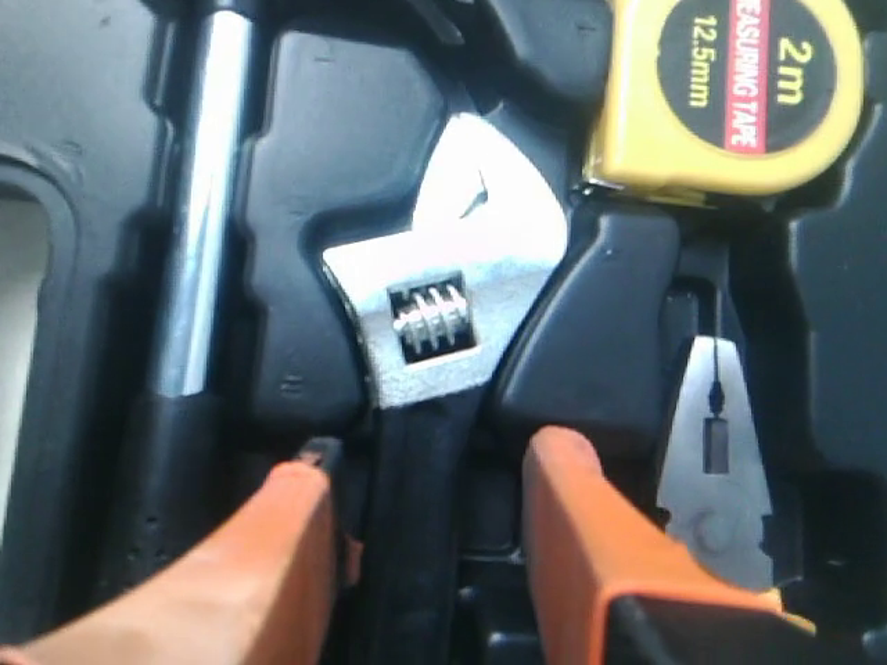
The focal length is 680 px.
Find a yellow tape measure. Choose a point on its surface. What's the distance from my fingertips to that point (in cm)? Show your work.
Where the fingertips would meet: pixel (438, 485), depth ≈ 12.0 cm
Yellow tape measure: pixel (735, 90), depth ≈ 14.9 cm
Forward = object depth - fingertip depth = 14.9 - 12.0 = 2.9 cm
Right of the fingertips ≈ 6.4 cm
Down from the fingertips ≈ -7.8 cm
Straight-line distance = sqrt(forward^2 + right^2 + down^2) = sqrt(2.9^2 + 6.4^2 + (-7.8)^2) = 10.5 cm
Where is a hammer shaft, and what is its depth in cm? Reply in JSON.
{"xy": [209, 208], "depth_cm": 13.7}
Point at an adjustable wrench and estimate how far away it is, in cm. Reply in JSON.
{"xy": [451, 297], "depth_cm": 14.0}
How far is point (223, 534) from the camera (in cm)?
8.3
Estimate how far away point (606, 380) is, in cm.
14.0
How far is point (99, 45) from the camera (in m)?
0.135
